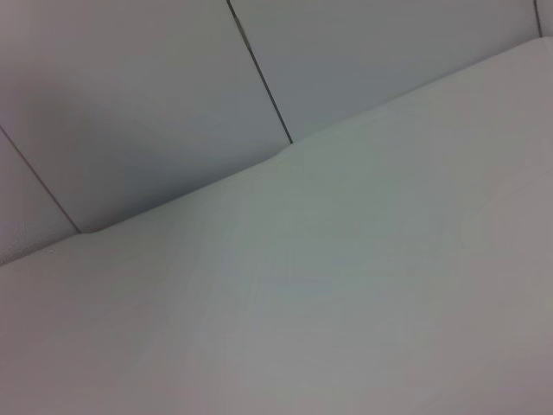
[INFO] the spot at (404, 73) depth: 78.5 cm
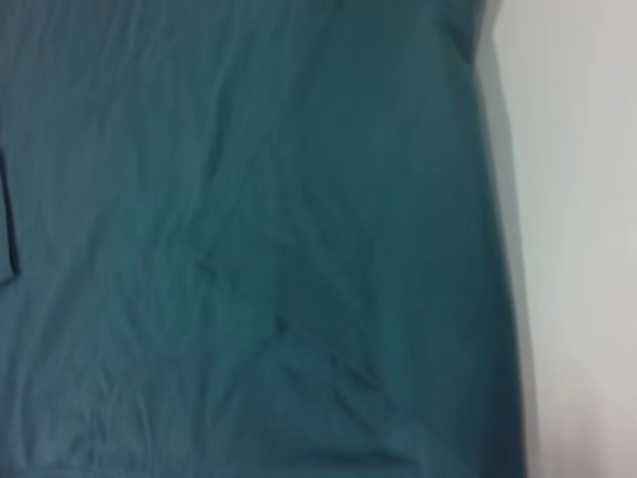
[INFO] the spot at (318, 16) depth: 29.6 cm
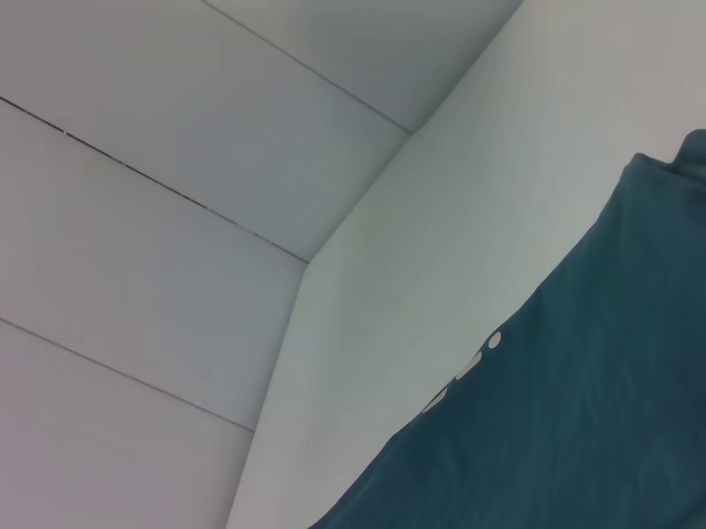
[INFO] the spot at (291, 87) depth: 107.6 cm
